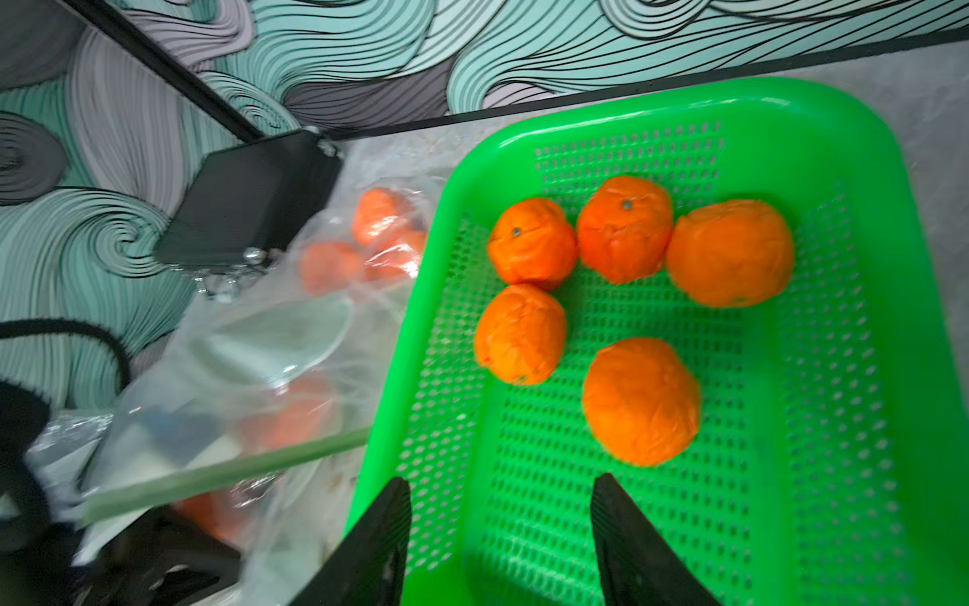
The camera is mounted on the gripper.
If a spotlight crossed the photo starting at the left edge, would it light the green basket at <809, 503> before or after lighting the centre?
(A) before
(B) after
(B)
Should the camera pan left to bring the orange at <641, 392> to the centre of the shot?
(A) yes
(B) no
(B)
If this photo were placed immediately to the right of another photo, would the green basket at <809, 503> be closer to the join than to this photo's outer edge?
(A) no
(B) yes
(A)
